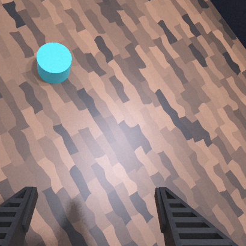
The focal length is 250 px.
Could you estimate how much farther the surface at 148,56 is from the camera than the surface at 126,241?
(1) 3.5cm
(2) 7.1cm
Answer: 2
Which of the surface at 66,107 or the surface at 120,31 is the shorter distance from the camera?
(1) the surface at 66,107
(2) the surface at 120,31
Answer: 1
What's the camera depth reading for the surface at 230,98?
(1) 36.3cm
(2) 7.6cm
(3) 3.5cm
(4) 16.6cm
Answer: 1
